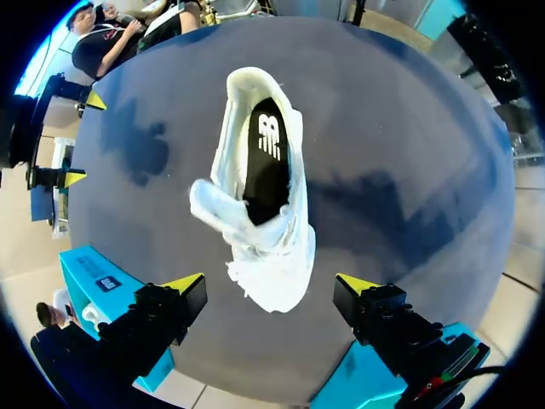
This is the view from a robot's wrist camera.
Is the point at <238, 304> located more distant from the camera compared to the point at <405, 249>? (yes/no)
yes
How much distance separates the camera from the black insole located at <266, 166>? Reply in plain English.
Estimated at 21.2 cm.
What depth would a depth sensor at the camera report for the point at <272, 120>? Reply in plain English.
The depth is 19.7 cm.
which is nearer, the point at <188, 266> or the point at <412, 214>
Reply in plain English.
The point at <412, 214> sits closer.
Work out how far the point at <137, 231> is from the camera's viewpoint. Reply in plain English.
The camera is 29.9 cm from the point at <137, 231>.
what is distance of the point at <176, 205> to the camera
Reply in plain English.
Roughly 27.8 cm.
